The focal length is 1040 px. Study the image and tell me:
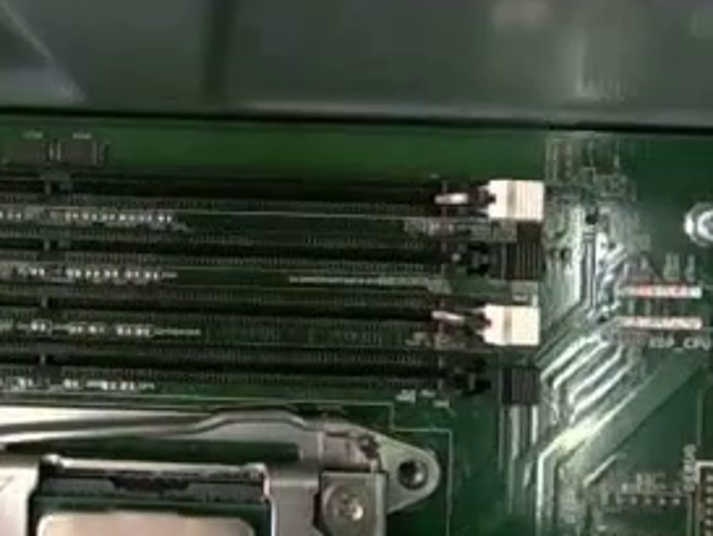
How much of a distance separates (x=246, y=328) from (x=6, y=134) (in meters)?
0.056

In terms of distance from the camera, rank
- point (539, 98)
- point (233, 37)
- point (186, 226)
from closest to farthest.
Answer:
1. point (233, 37)
2. point (539, 98)
3. point (186, 226)

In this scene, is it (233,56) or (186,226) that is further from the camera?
(186,226)

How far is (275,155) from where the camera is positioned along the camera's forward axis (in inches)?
7.33

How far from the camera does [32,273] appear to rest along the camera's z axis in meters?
0.181

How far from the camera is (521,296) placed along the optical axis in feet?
0.593

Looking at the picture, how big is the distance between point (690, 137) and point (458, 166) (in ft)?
0.134

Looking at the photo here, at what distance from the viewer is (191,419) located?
18.6 cm

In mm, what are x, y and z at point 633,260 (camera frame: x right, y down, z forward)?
(49, -2, 199)

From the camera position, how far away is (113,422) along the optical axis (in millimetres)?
185

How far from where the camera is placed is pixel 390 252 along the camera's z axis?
18.9cm

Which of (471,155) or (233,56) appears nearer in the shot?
(233,56)

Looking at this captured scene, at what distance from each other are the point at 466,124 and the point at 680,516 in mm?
81

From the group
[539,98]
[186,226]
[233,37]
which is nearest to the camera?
[233,37]

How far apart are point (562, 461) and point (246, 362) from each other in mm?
60

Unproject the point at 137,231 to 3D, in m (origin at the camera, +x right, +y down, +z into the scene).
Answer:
(-0.039, -0.007, 0.183)

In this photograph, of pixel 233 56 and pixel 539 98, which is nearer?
pixel 233 56

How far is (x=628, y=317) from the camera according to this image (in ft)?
0.654

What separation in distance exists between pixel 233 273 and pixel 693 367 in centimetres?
8.5

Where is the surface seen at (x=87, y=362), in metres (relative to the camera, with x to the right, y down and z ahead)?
(-0.048, 0.017, 0.183)

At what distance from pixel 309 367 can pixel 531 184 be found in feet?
0.164

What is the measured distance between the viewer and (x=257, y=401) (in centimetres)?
18.9

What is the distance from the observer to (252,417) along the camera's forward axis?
18.6 centimetres
